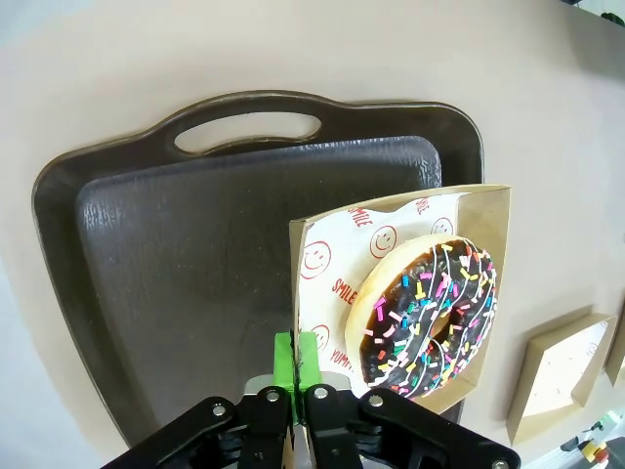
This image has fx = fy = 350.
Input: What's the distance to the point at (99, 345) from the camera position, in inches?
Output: Roughly 8.5 inches.
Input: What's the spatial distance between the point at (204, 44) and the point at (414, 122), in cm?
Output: Estimated: 13.9 centimeters.
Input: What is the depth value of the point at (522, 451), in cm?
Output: Roughly 36.4 centimeters.
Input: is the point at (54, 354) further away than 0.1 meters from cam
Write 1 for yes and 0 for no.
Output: 1
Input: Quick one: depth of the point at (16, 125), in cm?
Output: 17.5 centimeters or so.
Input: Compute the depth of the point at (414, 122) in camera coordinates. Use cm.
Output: That's 20.5 centimeters.
